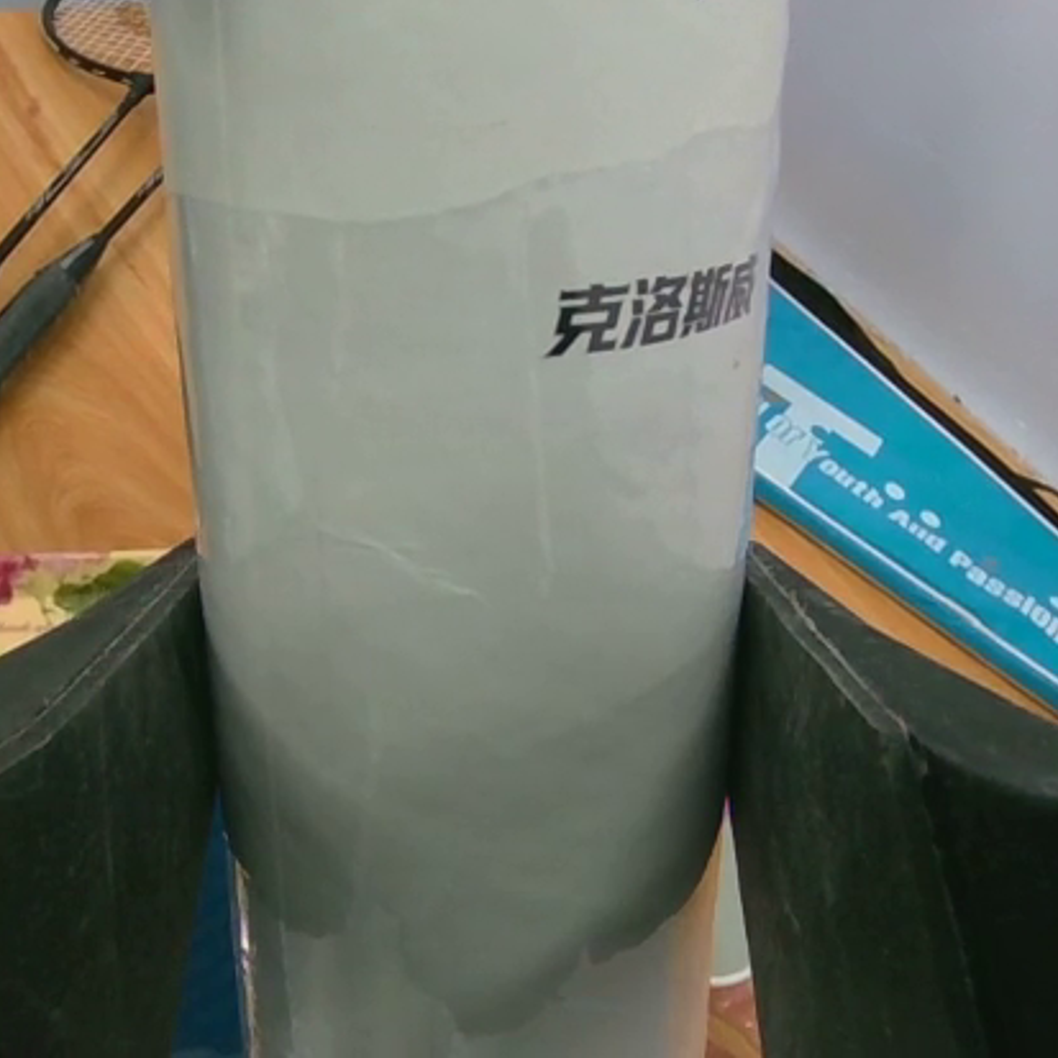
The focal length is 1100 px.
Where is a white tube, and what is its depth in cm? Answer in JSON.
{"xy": [475, 8], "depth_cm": 7.9}
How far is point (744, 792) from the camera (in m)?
0.120
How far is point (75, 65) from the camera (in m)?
0.692
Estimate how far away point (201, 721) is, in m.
0.130
